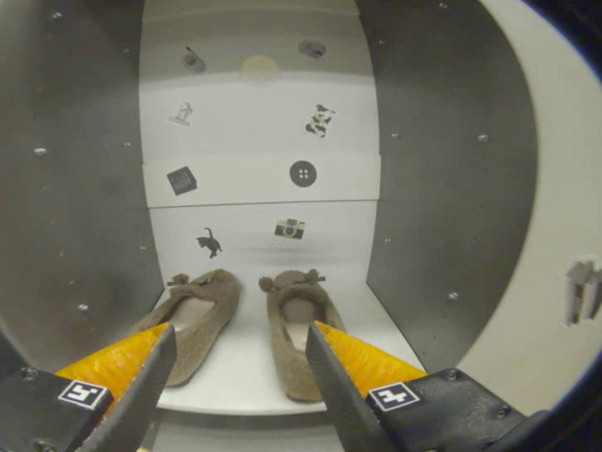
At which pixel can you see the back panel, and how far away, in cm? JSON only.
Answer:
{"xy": [257, 130], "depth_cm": 34.1}

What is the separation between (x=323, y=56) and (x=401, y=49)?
127mm

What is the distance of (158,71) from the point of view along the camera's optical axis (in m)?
0.284

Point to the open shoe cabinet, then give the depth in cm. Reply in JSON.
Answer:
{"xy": [33, 171], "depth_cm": 11.2}

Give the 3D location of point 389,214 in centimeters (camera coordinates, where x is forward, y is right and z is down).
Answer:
(36.8, 12.7, -1.8)

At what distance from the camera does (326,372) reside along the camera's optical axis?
0.109m

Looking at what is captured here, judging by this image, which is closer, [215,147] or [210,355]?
[210,355]

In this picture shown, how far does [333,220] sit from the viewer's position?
15.64 inches

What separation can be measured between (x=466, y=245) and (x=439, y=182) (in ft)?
0.263

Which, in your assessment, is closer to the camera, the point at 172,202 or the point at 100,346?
the point at 100,346

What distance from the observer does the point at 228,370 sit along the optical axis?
231 millimetres

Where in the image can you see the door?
[565,196]

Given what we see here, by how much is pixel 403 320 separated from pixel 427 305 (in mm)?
58

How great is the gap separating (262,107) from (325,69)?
12.1 cm

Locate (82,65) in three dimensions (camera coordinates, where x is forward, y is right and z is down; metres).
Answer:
(0.137, -0.188, -0.177)

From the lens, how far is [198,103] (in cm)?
31.3

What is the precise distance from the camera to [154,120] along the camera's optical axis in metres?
0.306

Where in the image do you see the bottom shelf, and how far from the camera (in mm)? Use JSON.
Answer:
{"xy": [241, 379], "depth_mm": 221}

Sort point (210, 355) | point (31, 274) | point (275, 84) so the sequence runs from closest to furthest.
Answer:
point (31, 274) < point (210, 355) < point (275, 84)

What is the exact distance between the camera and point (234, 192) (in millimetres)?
360

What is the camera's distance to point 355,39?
1.046 feet
